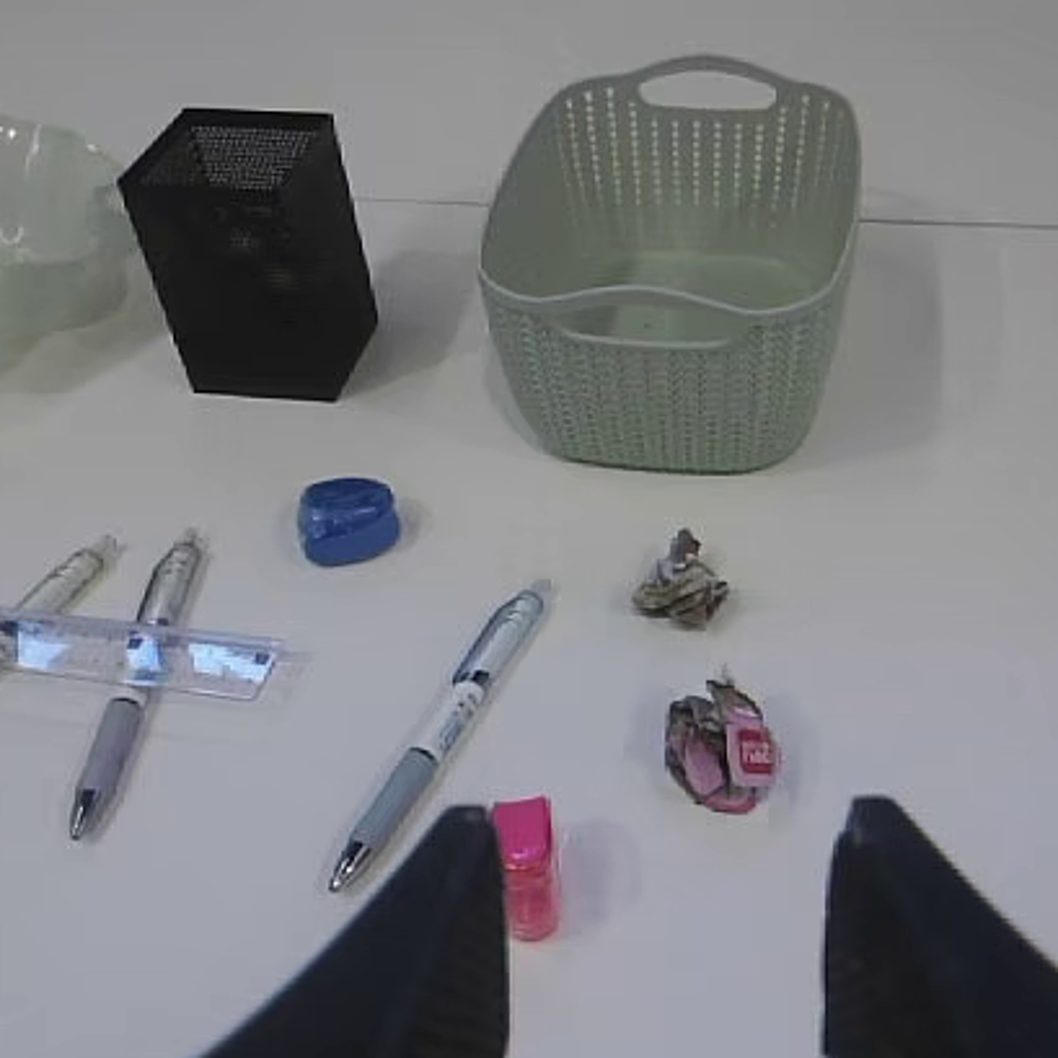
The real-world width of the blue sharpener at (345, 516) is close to 4.0 cm.
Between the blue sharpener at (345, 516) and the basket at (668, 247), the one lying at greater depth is the basket.
